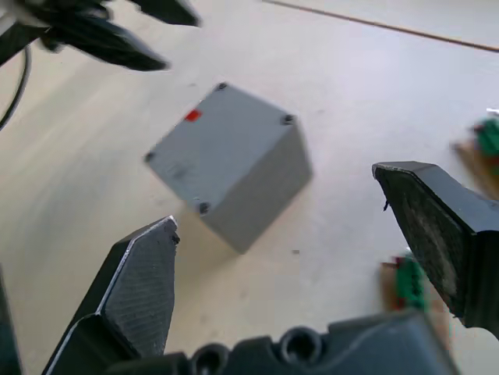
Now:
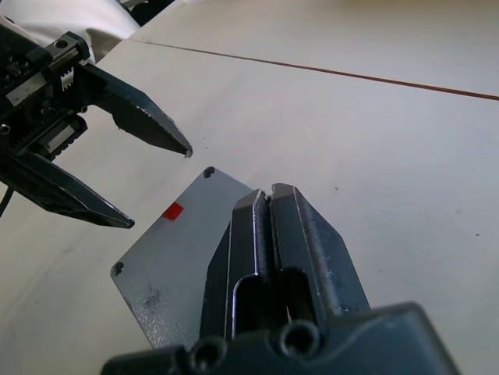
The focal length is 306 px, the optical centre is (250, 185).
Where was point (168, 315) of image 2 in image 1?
[195, 175]
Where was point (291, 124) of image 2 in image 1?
[288, 56]
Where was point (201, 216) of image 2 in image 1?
[217, 112]
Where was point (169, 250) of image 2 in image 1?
[194, 136]
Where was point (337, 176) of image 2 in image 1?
[323, 99]
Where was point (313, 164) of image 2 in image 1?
[305, 89]
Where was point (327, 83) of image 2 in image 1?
[323, 21]
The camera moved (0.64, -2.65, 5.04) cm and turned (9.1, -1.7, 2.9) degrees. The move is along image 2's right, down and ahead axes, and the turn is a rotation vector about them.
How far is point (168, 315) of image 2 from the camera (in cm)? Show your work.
Match in image 1: (195, 175)
Lens distortion: small
Without the rotation = (195, 175) rotated by (-9.1, 1.7, -2.9) degrees = (205, 226)
Parallax in y = 226 - 315 = -89 px
Pixels from centre = 226 - 185 = 41 px
Depth = (focal length * move down - pixels from centre * move ahead) / parallax = (306 * (-2.65) - 41 * 5.04) / (-89) = (-810.9 - 206.64) / (-89) = -1017.54 / (-89) = 11.4 cm
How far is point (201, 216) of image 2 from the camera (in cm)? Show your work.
Match in image 1: (217, 112)
Lens distortion: small
Without the rotation = (217, 112) rotated by (-9.1, 1.7, -2.9) degrees = (225, 163)
Parallax in y = 163 - 216 = -53 px
Pixels from centre = 163 - 185 = -22 px
Depth = (focal length * move down - pixels from centre * move ahead) / parallax = (306 * (-2.65) - (-22) * 5.04) / (-53) = (-810.9 - (-110.88)) / (-53) = -700.02 / (-53) = 13.2 cm
